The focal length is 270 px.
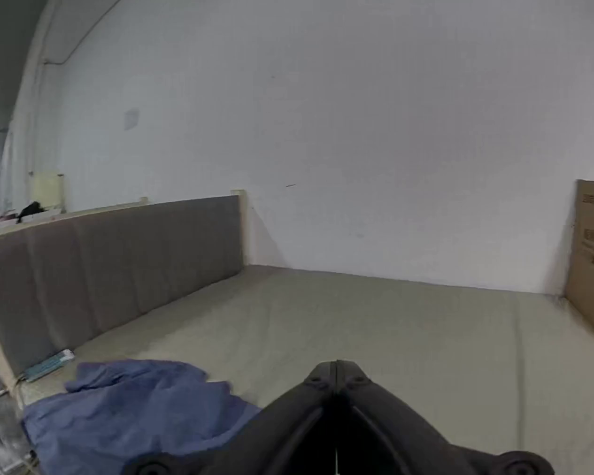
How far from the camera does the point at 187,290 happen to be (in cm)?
99.1

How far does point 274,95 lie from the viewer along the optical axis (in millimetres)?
1174

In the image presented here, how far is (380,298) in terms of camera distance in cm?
87.5

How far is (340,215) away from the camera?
44.81 inches

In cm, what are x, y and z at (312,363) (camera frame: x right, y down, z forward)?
(2.8, 27.8, 54.7)

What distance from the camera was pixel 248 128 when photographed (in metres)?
1.269

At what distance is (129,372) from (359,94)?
1.212 m

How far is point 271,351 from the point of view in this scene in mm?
598

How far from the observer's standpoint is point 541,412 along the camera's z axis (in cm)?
27.0

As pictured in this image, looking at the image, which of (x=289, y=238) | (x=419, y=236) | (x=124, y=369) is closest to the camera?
(x=124, y=369)

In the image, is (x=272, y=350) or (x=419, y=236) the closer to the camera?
(x=272, y=350)

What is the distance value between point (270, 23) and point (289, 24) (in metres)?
0.123

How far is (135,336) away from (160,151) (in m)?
1.338

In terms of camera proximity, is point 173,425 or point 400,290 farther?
point 400,290

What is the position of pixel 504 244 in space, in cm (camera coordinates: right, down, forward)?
(81.4, 1.5, 84.1)

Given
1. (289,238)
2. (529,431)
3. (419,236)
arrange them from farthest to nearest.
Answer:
1. (289,238)
2. (419,236)
3. (529,431)

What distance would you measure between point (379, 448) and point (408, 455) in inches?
0.44

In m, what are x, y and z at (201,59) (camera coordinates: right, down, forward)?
(-0.607, -1.071, 1.338)

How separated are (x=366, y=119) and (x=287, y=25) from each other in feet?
2.235

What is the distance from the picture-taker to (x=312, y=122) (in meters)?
1.119

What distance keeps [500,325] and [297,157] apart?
1.040 metres

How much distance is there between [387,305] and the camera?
0.812m

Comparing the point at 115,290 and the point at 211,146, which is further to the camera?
the point at 211,146
